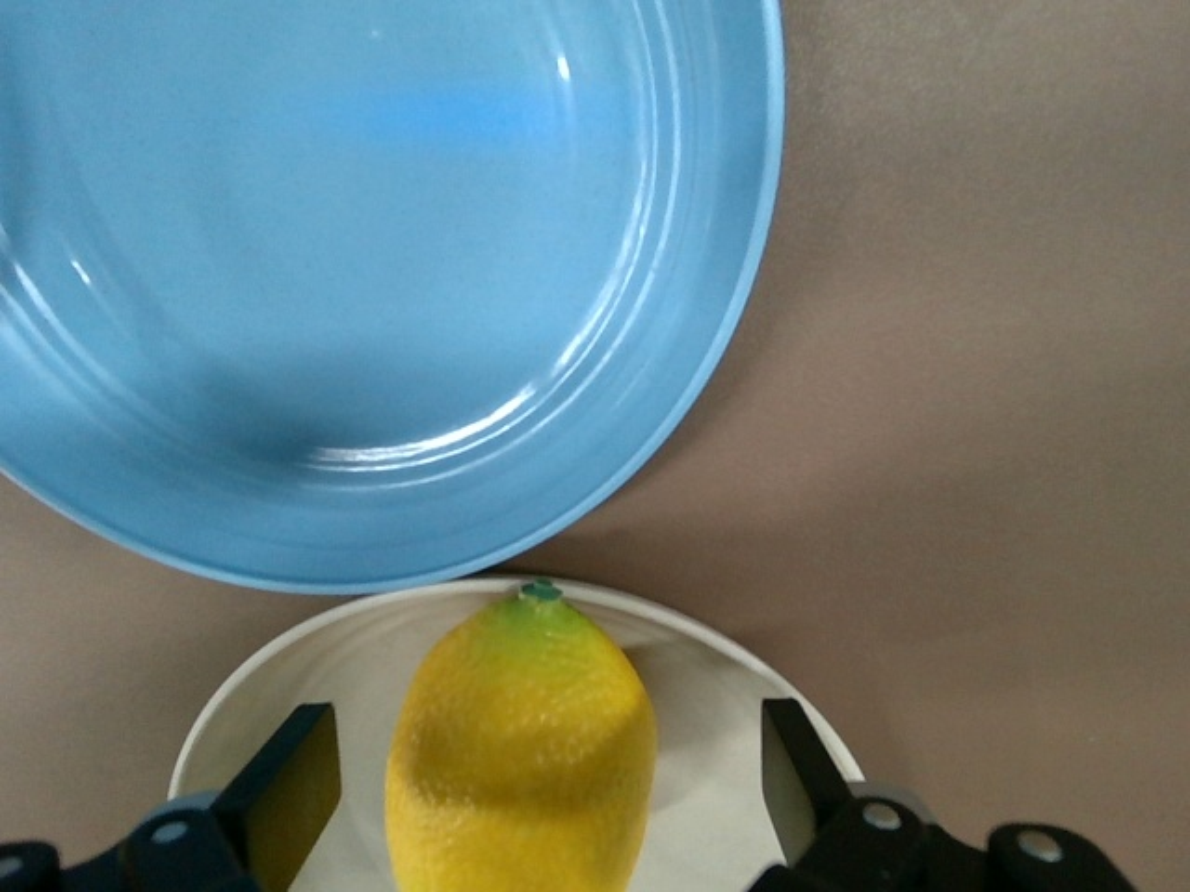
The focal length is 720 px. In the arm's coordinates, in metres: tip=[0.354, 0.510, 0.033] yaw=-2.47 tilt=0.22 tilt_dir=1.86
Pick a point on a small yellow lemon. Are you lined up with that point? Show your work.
Small yellow lemon: at (521, 751)
Going straight down, the gripper lands at: (552, 710)
Gap right in the image ~ -0.003 m
Gap up in the image ~ 0.005 m (measured parallel to the ground, though from here the point appears below the landing spot)
Image right, in the arm's axes = (cos(yaw), sin(yaw)) = (cos(-2.47), sin(-2.47)) = (-0.783, -0.622)
Image up, in the arm's axes = (-sin(yaw), cos(yaw)) = (0.622, -0.783)
Move = gap right * image right + gap up * image up = -0.003 * (-0.783, -0.622) + 0.005 * (0.622, -0.783) = (0.005, -0.002) m
Goal = tip + move = (0.354, 0.510) + (0.005, -0.002) = (0.359, 0.508) m
Length of the move = sqrt(0.005**2 + (-0.002)**2) = 0.005 m
Lined up (within 0.02 m)? 0.005 < 0.02, so yes
